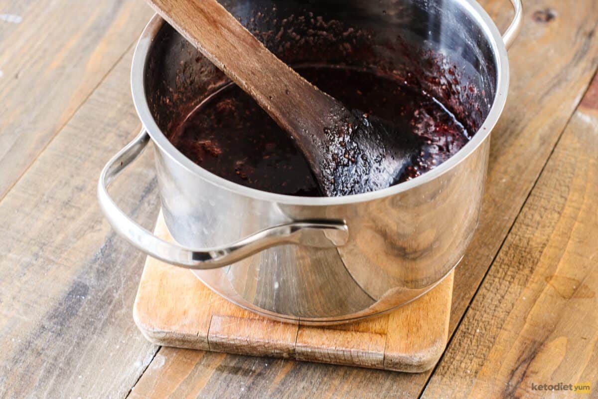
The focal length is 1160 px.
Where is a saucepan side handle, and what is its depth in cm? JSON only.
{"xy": [216, 254], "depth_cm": 53.3}
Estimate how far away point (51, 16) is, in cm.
78.5
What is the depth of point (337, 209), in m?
0.522
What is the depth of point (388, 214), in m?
0.534
